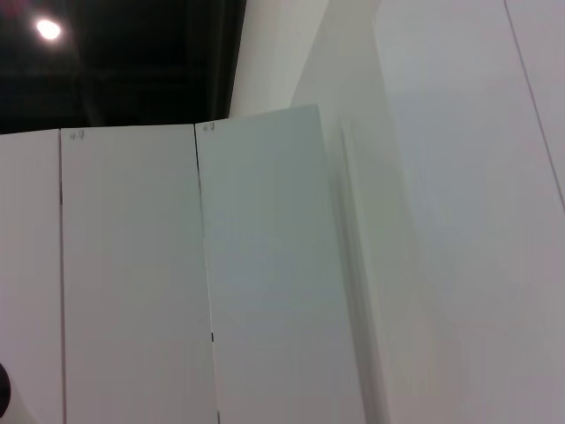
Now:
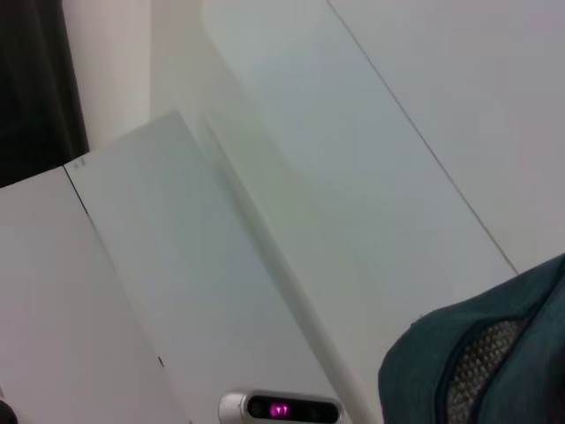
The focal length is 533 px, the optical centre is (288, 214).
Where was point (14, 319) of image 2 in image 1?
[100, 250]
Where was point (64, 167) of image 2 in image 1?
[194, 126]
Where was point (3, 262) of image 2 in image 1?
[110, 194]
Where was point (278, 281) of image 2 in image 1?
[353, 313]
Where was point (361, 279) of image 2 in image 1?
[441, 356]
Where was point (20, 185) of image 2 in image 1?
[151, 129]
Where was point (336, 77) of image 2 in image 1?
[498, 133]
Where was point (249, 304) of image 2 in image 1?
[315, 324]
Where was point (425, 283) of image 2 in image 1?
[514, 396]
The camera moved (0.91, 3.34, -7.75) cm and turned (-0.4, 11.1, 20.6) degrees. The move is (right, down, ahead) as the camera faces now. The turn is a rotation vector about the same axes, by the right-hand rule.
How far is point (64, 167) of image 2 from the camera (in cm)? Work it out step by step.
In image 1: (194, 126)
Lens distortion: small
Corrected for the turn = (194, 126) rotated by (0.4, -11.1, -20.6) degrees = (56, 177)
Parallax in y = 177 - 167 = 10 px
Pixels from centre = 177 - 214 = -37 px
Depth = (focal length * move down - pixels from centre * move ahead) / parallax = (533 * 3.34 - (-37) * (-7.75)) / 10 = (1780.22 - 286.75) / 10 = 1493.47 / 10 = 149.3 cm
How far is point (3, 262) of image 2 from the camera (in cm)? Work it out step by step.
In image 1: (110, 194)
Lens distortion: small
Corrected for the turn = (110, 194) rotated by (0.4, -11.1, -20.6) degrees = (-8, 278)
Parallax in y = 278 - 262 = 16 px
Pixels from centre = 278 - 214 = 64 px
Depth = (focal length * move down - pixels from centre * move ahead) / parallax = (533 * 3.34 - 64 * (-7.75)) / 16 = (1780.22 - (-496)) / 16 = 2276.22 / 16 = 142.3 cm
